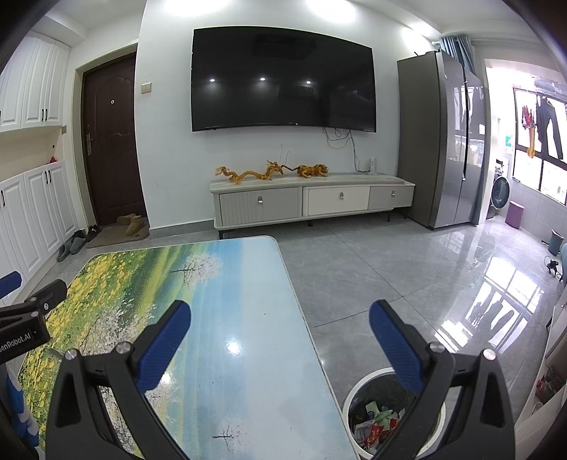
From the trash bin near (358,391) to the point at (247,190) it is 127.8 cm.
Of the point at (213,113) and the trash bin near (358,391), the one farther from the camera is the point at (213,113).
The point at (220,335) is at a depth of 29.2 cm.
The z-distance from the camera to the grey tile floor near (372,276) is 114.6 cm.
In this image, the depth of the point at (243,282) is roughly 40.6 cm.
Measured from the camera, the point at (258,173) is 154.6 cm away.
Depth-wise, of the point at (247,190) and the point at (267,327), the nearer is the point at (267,327).
From the look of it, the point at (425,81) is 123.5 cm from the camera.
